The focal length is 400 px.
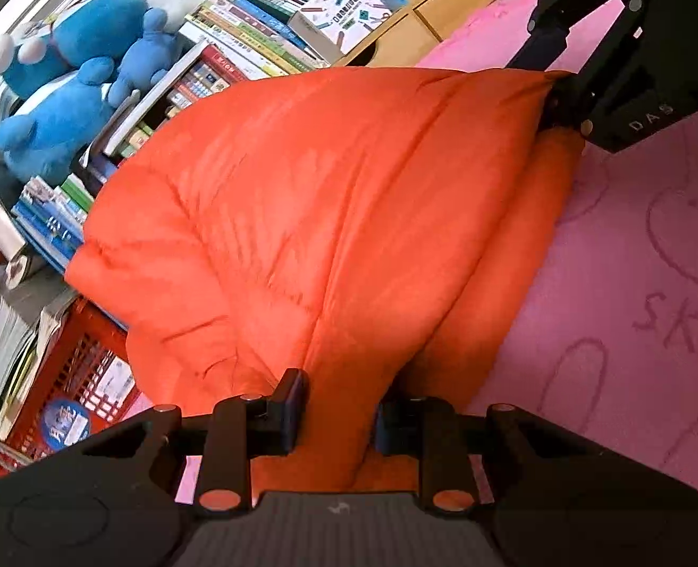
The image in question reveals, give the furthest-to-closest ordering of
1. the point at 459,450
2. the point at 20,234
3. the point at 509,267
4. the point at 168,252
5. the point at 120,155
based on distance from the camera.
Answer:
the point at 120,155
the point at 20,234
the point at 168,252
the point at 509,267
the point at 459,450

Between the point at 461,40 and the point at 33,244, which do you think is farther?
the point at 461,40

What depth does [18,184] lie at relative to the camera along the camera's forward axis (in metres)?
0.41

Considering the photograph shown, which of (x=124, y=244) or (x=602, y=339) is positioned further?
(x=124, y=244)

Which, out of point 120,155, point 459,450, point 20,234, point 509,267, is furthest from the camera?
point 120,155

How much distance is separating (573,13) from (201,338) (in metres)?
0.24

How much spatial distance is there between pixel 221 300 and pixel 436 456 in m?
0.12

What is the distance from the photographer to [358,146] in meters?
0.16

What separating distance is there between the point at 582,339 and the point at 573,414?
2.8cm

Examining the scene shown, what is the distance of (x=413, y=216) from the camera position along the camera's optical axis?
0.439ft

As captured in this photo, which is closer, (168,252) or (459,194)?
(459,194)

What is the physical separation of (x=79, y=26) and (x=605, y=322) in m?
0.60

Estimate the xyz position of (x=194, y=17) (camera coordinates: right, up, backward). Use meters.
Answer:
(-0.220, 0.386, -0.449)

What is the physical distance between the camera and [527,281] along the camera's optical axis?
0.14 m

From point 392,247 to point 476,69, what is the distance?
0.33 metres

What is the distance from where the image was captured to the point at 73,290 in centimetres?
42.4

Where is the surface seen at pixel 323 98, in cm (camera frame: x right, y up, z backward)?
(-1.2, 9.0, -17.9)

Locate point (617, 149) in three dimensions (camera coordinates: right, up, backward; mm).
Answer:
(102, 51, -120)

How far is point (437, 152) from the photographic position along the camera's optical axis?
0.460 ft

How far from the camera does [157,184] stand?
0.19m

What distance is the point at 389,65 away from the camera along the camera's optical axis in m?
0.50

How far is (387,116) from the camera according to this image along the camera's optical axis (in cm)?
15.8

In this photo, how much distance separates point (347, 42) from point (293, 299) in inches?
18.46
